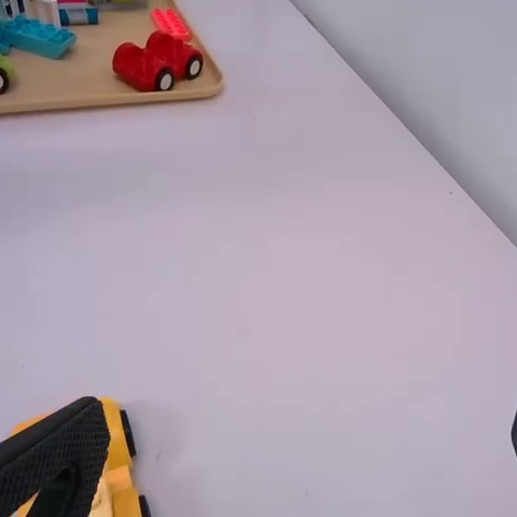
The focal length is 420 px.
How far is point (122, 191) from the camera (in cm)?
36.6
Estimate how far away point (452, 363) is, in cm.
33.2
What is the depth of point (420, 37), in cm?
50.9
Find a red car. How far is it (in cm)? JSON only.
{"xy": [150, 69], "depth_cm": 43.7}
